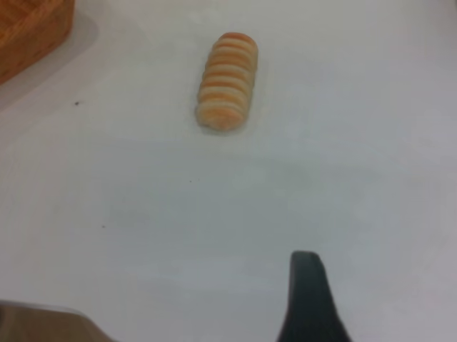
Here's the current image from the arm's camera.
Quick one: is the bread seen at (229, 76) under 3 cm wide? Return a boolean.
Answer: False
